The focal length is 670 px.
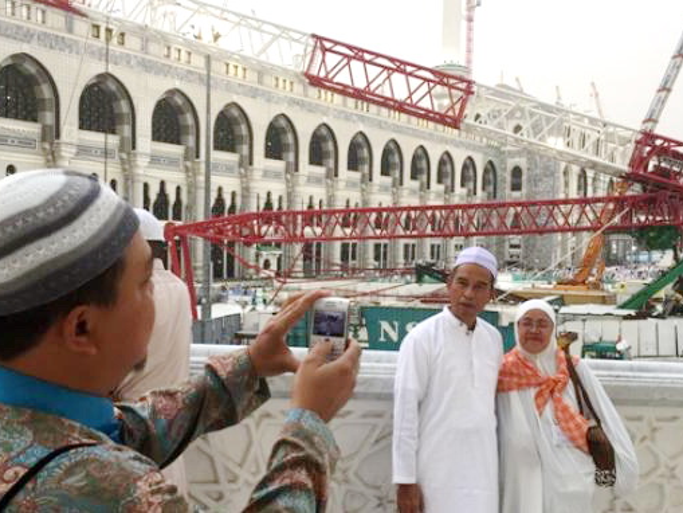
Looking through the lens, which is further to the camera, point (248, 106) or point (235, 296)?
point (248, 106)

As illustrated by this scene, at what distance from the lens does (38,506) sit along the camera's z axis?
0.60 m

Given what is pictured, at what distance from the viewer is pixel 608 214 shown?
12394 millimetres

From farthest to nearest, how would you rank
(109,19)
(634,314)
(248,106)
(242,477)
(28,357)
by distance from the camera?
(248,106)
(109,19)
(634,314)
(242,477)
(28,357)

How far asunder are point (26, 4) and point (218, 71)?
239 inches

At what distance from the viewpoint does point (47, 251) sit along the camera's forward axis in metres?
0.65

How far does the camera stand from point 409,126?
28.4 m

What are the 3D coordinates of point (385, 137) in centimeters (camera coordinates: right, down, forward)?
(180, -483, 2725)

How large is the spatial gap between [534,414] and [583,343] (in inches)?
246

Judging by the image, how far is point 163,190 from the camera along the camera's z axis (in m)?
19.8

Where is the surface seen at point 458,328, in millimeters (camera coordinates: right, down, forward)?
(377, 232, 2156)

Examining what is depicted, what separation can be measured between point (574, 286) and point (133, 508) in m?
16.2

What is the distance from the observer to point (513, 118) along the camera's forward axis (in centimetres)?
1555

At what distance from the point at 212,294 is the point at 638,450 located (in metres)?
14.9

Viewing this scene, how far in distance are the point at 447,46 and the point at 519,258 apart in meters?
12.3

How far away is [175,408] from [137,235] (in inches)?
15.2

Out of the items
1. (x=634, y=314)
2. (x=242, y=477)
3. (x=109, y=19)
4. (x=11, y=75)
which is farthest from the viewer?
(x=11, y=75)

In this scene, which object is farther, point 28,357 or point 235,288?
point 235,288

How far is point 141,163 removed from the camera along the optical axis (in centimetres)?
1850

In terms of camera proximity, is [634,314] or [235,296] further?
[235,296]

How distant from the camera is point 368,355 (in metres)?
2.39

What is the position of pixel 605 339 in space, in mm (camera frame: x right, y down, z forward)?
(3160, 986, 7932)

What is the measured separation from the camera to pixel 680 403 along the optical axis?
2188 mm
